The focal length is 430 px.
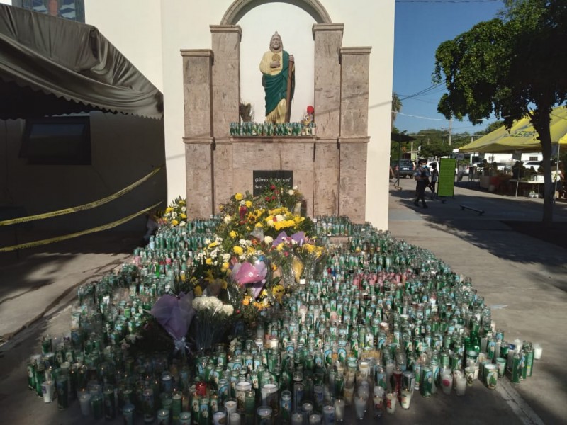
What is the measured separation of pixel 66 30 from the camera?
7516 millimetres

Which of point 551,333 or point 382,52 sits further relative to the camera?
point 382,52

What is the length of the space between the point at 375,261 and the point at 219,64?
5.58 meters

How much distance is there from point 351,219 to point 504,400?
571 cm

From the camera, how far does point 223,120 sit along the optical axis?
9031 millimetres

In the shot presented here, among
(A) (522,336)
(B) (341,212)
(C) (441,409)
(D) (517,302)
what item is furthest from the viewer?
(B) (341,212)

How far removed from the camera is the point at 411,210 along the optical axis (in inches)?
580

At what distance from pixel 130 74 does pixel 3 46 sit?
3.94 metres

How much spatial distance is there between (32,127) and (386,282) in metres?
9.81

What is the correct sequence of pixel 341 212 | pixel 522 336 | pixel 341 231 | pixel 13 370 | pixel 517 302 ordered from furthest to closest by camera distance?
pixel 341 212
pixel 341 231
pixel 517 302
pixel 522 336
pixel 13 370

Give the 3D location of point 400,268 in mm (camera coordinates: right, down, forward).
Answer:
(1477, 714, 5449)

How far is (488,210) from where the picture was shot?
48.5ft

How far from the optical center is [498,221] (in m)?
12.3

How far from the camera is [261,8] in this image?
9234 millimetres

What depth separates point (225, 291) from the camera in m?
3.96

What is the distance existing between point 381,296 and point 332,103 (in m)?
5.31

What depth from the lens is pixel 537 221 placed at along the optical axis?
12.3 metres

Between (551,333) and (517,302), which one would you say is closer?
(551,333)

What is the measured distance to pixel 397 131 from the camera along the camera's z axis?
5550cm

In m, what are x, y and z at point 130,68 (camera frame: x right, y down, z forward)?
(-3.18, -3.00, 8.96)

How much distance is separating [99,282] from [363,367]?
132 inches

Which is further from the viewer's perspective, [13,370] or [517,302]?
[517,302]

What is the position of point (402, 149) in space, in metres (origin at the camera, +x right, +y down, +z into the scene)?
(17.32, -9.10, 62.41)
